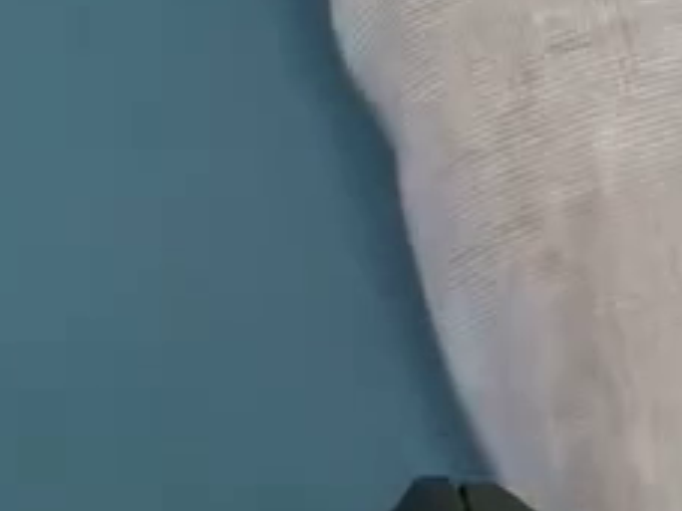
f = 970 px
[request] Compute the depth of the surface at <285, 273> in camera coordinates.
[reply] It's 7.0 in away.
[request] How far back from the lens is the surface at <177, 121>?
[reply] Depth: 7.3 in.
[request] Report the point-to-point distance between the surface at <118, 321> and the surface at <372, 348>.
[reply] It's about 1.8 in.
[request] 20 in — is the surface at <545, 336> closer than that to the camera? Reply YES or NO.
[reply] YES
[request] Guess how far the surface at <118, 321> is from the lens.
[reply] Depth: 6.9 in.
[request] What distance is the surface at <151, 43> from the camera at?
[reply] Close to 7.4 in.
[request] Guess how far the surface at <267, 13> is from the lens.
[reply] Its depth is about 7.5 in.
